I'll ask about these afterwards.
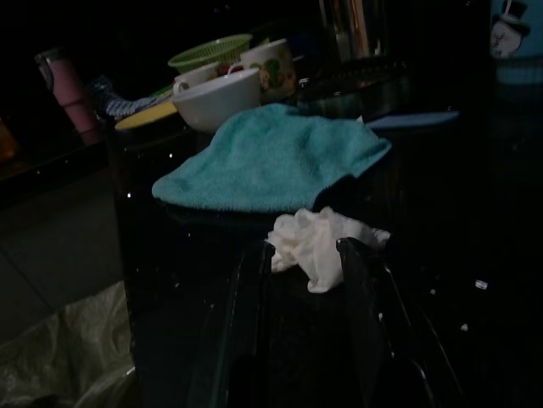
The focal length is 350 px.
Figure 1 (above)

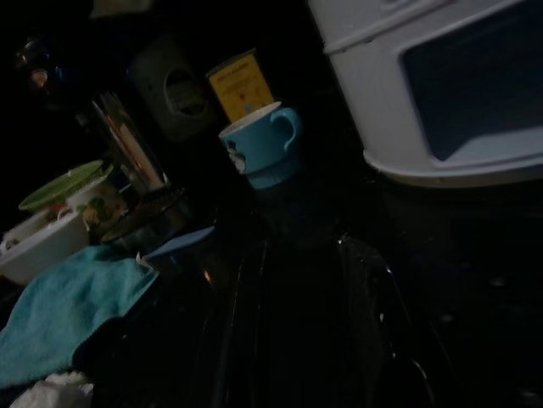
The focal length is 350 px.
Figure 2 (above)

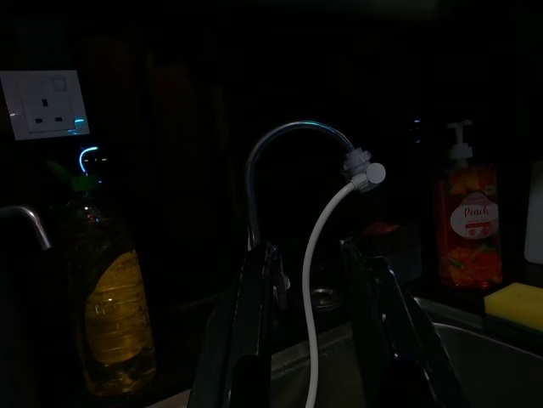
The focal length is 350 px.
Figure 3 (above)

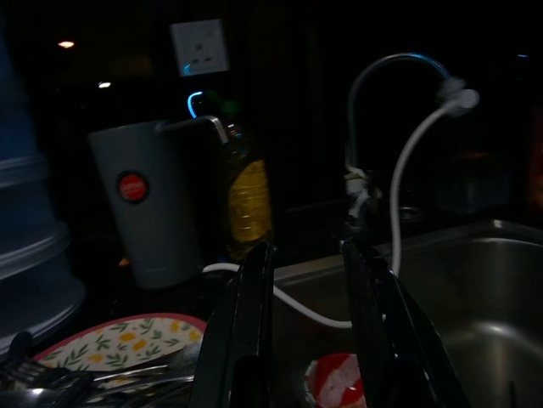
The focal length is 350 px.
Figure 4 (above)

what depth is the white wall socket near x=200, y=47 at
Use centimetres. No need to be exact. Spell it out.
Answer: Fifty-five centimetres.
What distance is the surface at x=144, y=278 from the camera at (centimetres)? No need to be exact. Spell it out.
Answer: Forty-nine centimetres.
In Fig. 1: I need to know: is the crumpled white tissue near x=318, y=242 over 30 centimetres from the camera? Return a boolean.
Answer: False
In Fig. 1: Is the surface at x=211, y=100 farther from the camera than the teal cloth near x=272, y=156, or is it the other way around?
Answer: The surface at x=211, y=100.
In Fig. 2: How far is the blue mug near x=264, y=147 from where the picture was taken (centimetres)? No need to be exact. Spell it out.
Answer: Thirty-eight centimetres.
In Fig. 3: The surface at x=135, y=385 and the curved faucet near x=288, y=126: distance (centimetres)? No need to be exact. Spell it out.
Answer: Thirty-seven centimetres.
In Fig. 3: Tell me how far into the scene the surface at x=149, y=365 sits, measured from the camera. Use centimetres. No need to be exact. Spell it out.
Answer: Forty-two centimetres.
